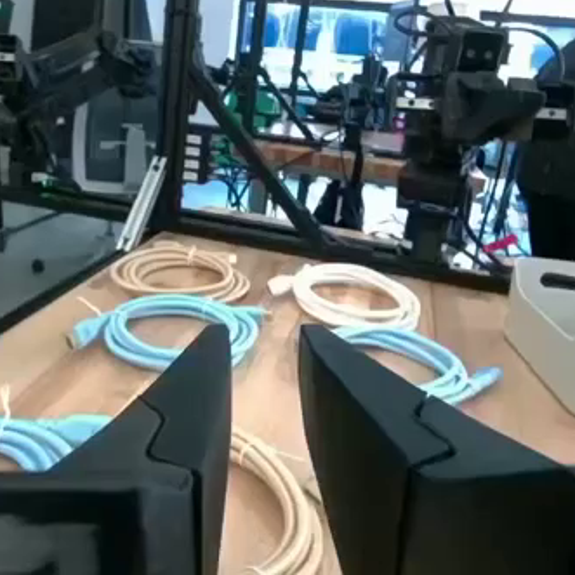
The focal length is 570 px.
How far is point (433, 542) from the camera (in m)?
0.057
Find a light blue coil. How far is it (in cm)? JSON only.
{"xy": [456, 386], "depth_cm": 45.1}
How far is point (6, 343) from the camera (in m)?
0.470
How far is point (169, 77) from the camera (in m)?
0.755
